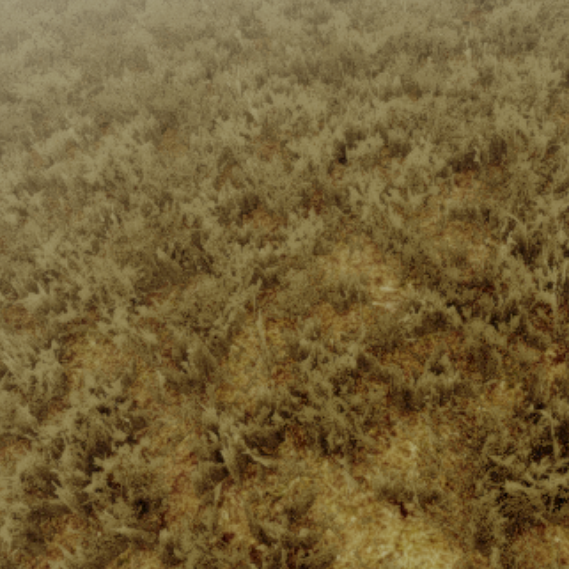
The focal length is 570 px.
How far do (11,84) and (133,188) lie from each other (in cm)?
255

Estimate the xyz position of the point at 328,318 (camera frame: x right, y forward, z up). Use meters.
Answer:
(0.34, 4.19, -0.22)

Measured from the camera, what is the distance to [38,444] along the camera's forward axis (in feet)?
11.5

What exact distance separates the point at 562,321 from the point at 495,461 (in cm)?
131

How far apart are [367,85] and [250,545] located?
4183mm

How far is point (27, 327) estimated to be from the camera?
15.1 feet

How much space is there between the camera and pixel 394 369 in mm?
3426

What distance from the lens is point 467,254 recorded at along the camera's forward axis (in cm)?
419

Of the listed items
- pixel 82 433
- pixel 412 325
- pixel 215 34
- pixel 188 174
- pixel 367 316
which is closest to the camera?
pixel 82 433

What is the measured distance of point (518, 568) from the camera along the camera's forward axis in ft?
9.09

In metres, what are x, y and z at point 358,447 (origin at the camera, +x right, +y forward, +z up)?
(0.46, 3.51, -0.93)

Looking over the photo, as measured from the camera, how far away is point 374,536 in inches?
128

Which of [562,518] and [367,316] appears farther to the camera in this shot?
[367,316]

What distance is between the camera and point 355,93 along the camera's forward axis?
564 centimetres

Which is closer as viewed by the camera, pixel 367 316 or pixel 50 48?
pixel 367 316

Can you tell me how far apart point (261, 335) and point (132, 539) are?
4.17 ft

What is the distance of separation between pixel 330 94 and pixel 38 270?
311 cm

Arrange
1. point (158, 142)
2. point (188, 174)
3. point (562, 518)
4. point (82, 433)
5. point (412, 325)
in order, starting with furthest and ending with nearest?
point (158, 142), point (188, 174), point (412, 325), point (82, 433), point (562, 518)

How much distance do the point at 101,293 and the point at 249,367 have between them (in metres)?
1.39

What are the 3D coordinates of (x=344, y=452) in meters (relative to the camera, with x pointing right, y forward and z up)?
(0.35, 3.27, -0.89)

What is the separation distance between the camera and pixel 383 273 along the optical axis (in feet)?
14.4

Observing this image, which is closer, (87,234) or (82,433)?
(82,433)

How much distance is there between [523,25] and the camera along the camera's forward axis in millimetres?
5797
